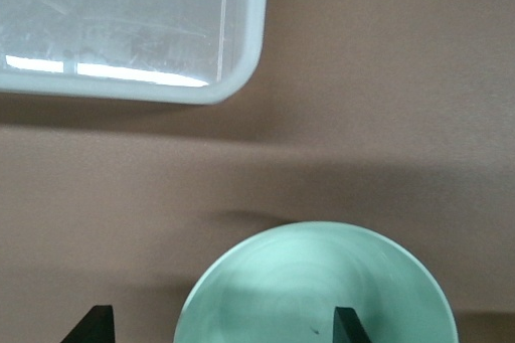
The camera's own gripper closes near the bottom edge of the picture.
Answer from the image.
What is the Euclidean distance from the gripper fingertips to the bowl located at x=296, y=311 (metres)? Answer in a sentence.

Distance from the claw tips to the bowl located at x=296, y=311 is estimated at 0.053 m.

